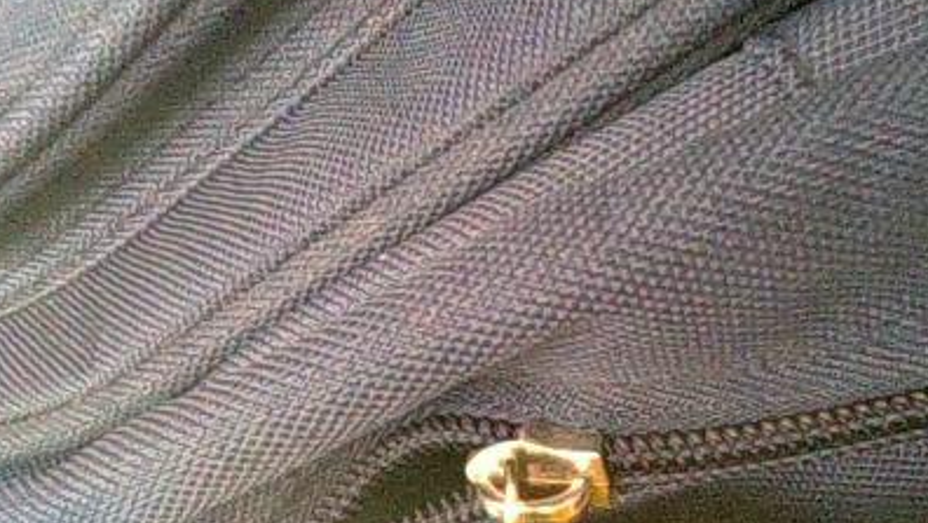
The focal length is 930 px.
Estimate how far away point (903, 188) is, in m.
0.082
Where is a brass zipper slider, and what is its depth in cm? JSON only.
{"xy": [535, 481], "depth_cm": 9.8}
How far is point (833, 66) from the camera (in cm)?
8.1
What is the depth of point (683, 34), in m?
0.085
